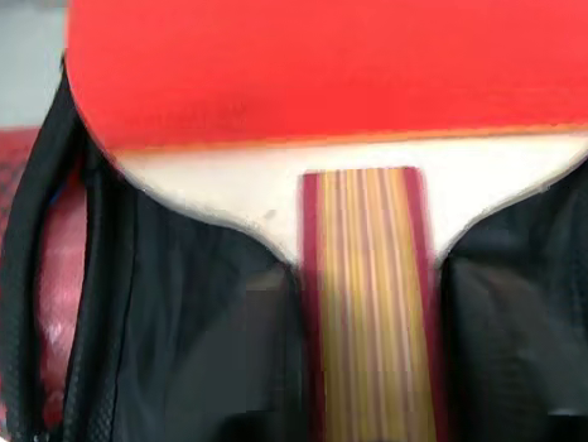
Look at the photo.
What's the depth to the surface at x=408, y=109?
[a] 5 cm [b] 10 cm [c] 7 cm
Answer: [b]
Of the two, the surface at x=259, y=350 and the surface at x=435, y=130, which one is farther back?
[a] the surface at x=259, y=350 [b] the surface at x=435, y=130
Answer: [b]
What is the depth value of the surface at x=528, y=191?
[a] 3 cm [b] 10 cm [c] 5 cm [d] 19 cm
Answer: [b]
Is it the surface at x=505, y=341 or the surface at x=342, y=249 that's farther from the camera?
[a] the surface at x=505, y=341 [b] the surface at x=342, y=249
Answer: [b]
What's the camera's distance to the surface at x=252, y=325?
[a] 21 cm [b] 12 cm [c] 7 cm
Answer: [c]
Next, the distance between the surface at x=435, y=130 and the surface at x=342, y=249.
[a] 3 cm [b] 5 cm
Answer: [a]
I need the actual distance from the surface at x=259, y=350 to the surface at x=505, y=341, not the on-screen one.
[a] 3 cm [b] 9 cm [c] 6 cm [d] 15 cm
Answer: [a]
